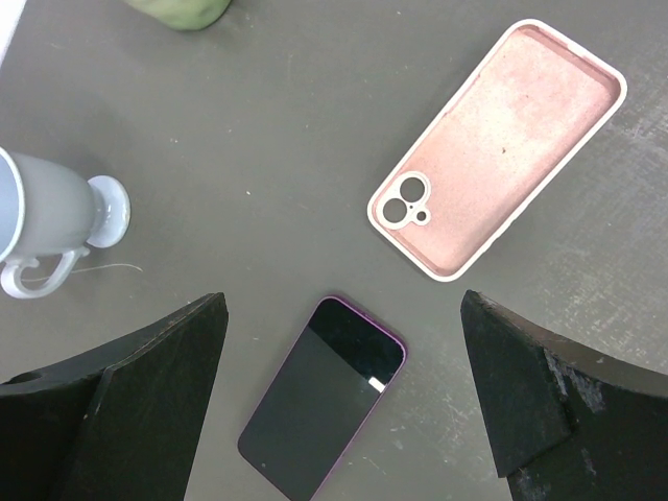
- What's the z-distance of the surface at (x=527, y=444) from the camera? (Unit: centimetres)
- The surface at (x=527, y=444) sits about 9.6 centimetres away.
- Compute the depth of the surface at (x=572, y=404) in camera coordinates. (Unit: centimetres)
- Its depth is about 7.7 centimetres.
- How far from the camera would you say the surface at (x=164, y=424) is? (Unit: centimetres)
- The surface at (x=164, y=424) sits about 9.9 centimetres away.
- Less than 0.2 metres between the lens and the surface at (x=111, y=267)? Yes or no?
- no
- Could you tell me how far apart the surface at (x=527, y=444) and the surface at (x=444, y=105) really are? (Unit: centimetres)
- Somewhere around 21.6 centimetres.
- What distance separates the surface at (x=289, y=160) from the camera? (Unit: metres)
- Maybe 0.300 metres.
